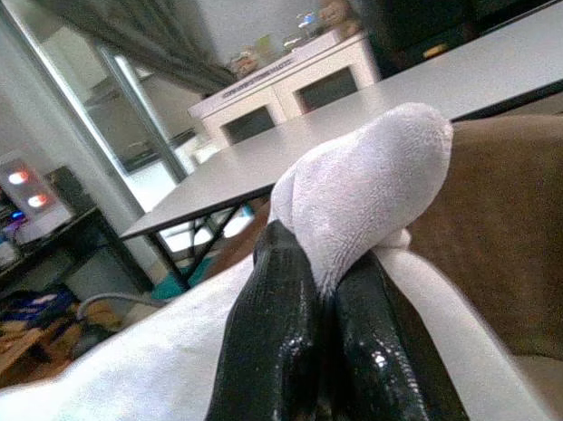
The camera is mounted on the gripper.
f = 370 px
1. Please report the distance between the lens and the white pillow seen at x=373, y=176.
0.077 m
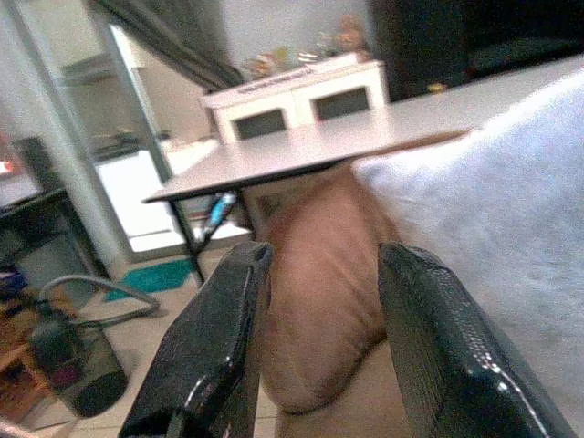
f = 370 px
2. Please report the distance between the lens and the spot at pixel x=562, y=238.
0.206 m
